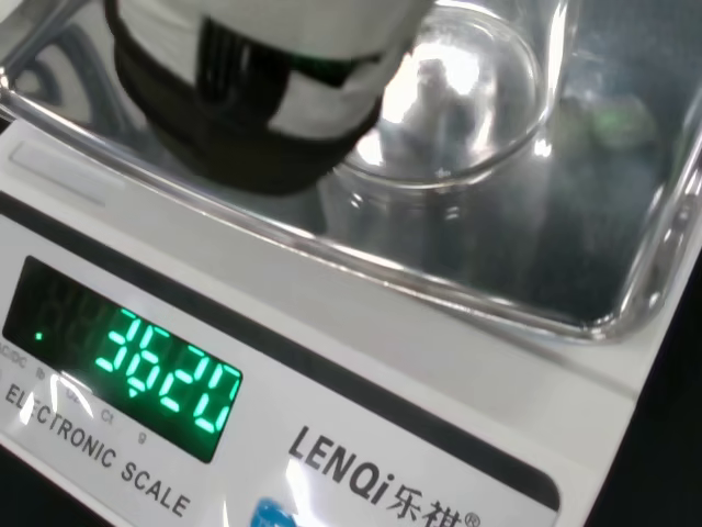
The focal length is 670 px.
Need depth of point (179, 472) from the camera. Answer: The camera is 16.4 cm from point (179, 472).
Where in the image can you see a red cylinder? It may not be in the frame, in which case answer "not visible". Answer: not visible
Can you see the balance? (yes/no) Answer: yes
In the actual world, point (110, 327) is how far from point (157, 499)? Answer: My estimate is 4.5 cm.
